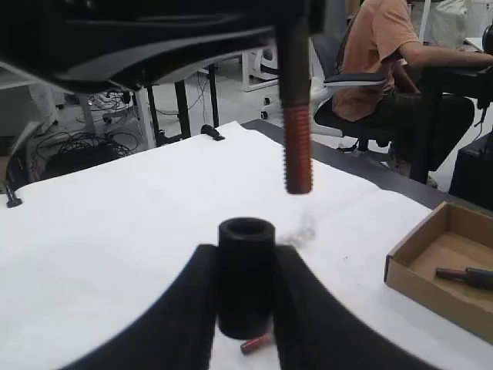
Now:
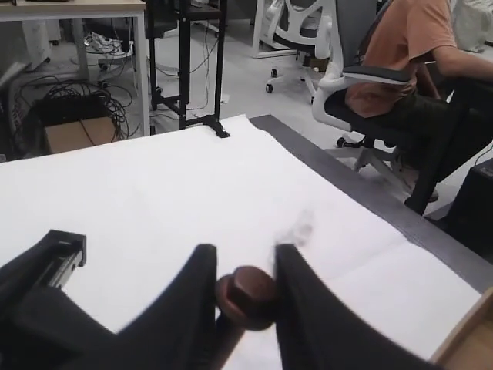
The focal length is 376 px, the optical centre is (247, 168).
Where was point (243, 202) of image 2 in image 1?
[240, 181]
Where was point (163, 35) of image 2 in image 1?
[159, 82]
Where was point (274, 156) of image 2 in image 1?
[264, 146]
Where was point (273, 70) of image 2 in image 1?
[265, 98]
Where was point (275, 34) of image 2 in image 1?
[261, 65]
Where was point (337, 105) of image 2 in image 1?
[326, 115]
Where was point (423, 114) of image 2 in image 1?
[405, 108]
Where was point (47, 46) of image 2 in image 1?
[54, 110]
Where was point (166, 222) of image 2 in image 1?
[179, 202]
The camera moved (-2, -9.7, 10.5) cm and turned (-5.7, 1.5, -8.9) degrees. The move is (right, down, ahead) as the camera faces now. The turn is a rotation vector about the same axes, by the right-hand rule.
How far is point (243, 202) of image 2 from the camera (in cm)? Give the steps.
In image 1: (240, 181)
Lens distortion: small
Corrected for the turn = (240, 181) rotated by (5.7, -1.5, 8.9) degrees = (231, 142)
Disparity in y = 142 − 202 = -60 px
Pixels from centre = 142 − 168 = -26 px
Depth = (focal length × move down − pixels from centre × move ahead) / disparity = (376 × (-9.7) − (-26) × 10.5) / (-60) = (-3647.2 − (-273)) / (-60) = -3374.2 / (-60) = 56.2 cm
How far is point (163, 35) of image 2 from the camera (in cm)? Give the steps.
In image 1: (159, 82)
Lens distortion: small
Corrected for the turn = (159, 82) rotated by (5.7, -1.5, 8.9) degrees = (164, 27)
Disparity in y = 27 − 35 = -8 px, too small to triangulate
Depth by eye ≈ 258.1 cm
